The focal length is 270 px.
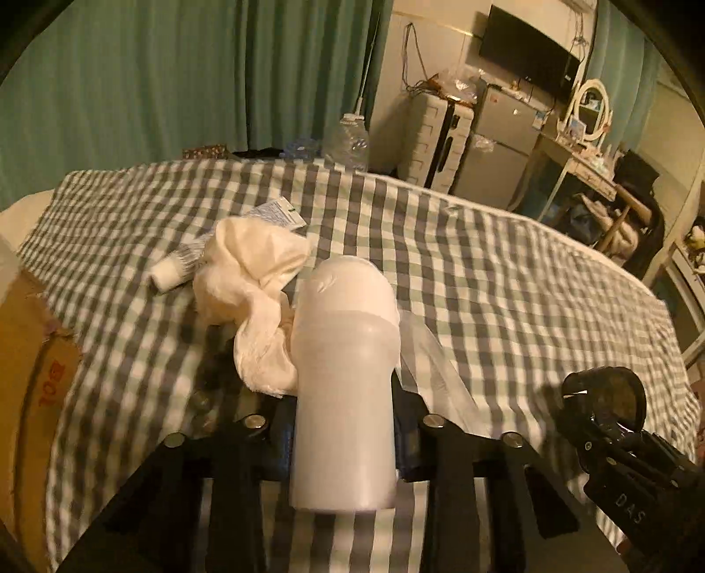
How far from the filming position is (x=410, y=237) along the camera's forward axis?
20.6 cm

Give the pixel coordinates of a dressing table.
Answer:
[586,163]

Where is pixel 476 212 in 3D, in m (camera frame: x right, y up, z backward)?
(0.125, 0.083, -0.222)

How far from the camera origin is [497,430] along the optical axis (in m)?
0.127

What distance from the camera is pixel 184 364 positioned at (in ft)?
0.428

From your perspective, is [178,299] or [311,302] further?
[178,299]

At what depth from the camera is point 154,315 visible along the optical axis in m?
0.144

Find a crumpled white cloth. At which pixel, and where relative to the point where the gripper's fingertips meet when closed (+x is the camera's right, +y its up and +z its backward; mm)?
(251, 287), offset (-39, 41, 19)

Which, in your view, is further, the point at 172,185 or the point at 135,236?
the point at 172,185

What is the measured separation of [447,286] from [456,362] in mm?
59

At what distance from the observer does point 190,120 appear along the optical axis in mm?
1036

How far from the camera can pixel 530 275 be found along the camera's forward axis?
7.90 inches

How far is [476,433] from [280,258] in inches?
5.51

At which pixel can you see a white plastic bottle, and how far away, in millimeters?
[346, 375], 87 millimeters

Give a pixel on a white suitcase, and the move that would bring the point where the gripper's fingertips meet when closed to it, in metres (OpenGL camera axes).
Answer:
(432, 132), offset (0.448, 0.874, -0.981)

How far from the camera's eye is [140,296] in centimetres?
14.8

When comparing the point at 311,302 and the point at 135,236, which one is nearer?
the point at 311,302

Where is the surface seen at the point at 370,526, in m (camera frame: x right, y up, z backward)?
(0.013, -0.107, -0.095)

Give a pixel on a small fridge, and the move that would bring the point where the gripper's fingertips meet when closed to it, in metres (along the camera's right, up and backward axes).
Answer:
(498,141), offset (0.825, 0.879, -0.946)

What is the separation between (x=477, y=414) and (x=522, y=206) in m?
1.941

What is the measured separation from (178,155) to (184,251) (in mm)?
1211

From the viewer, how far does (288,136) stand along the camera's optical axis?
158.6 cm

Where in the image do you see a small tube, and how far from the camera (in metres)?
[176, 269], 0.152 metres
